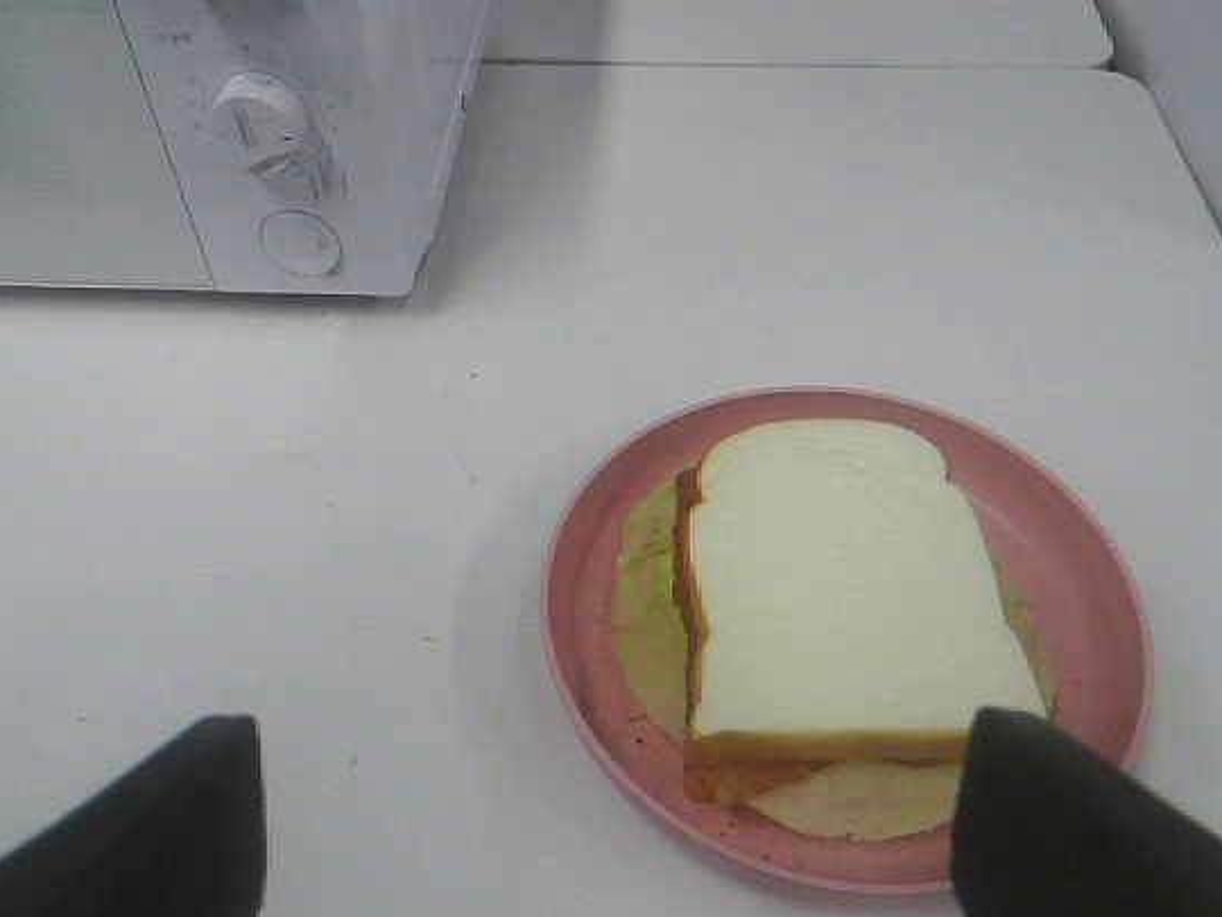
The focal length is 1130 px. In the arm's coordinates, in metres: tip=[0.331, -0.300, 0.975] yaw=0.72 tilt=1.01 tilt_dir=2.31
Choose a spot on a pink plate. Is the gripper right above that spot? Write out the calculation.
Pink plate: pixel (600, 657)
Going straight down, the gripper lands: below the picture
Offset right in the picture ≈ -0.002 m
Offset up in the picture ≈ 0.154 m
Picture right, in the arm's axes = (cos(yaw), sin(yaw)) = (cos(0.72), sin(0.72)) = (0.752, 0.659)
Picture up, in the arm's axes = (-sin(yaw), cos(yaw)) = (-0.659, 0.752)
Move = offset right · picture right + offset up · picture up = -0.002 · (0.752, 0.659) + 0.154 · (-0.659, 0.752) = (-0.103, 0.114) m
Target = tip + move = (0.331, -0.300) + (-0.103, 0.114) = (0.228, -0.186) m
Distance to move = √((-0.103)² + 0.114²) = 0.154 m
Lined up (within 0.02 m)? 0.154 ≥ 0.02, so no
